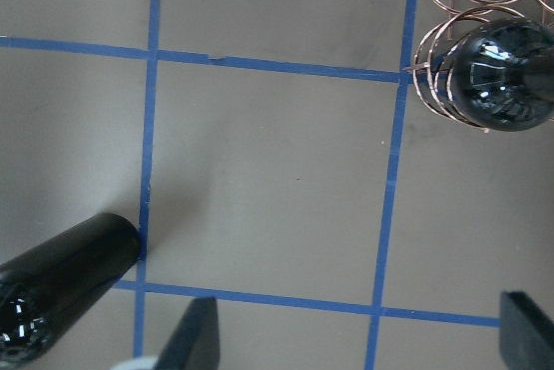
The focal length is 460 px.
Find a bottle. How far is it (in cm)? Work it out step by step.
Pixel: (50, 285)
Edges: (23, 254), (82, 313)
Size in pixels = sqrt((82 - 23)^2 + (313 - 254)^2) = 83 px
Physical size: about 6.6 cm
Distance from the camera = focal length * physical size / size in pixels = 460 * 6.6 / 83 = 36.6 cm
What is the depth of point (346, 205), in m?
0.462
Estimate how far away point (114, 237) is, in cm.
43.1
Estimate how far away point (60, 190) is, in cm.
46.8
